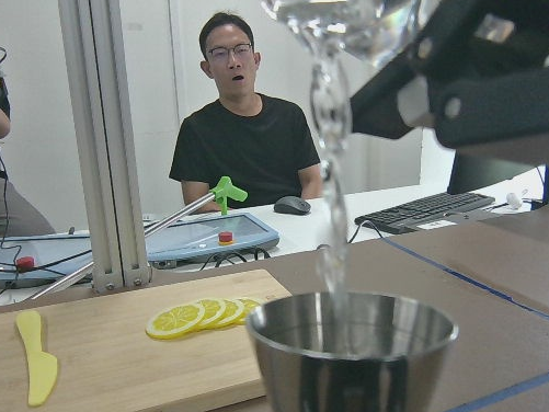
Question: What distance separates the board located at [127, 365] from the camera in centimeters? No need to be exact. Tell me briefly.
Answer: Looks like 44 centimeters.

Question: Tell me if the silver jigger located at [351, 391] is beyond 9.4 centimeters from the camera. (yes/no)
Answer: Yes.

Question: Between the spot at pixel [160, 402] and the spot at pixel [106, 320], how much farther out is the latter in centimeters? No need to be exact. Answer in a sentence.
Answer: That's about 14 centimeters.

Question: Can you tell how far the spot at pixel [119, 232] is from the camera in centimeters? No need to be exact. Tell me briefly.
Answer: Somewhere near 63 centimeters.

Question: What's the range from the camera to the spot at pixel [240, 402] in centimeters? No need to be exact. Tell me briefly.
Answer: Looks like 41 centimeters.

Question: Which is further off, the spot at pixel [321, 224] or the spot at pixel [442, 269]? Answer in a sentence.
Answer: It's the spot at pixel [321, 224].

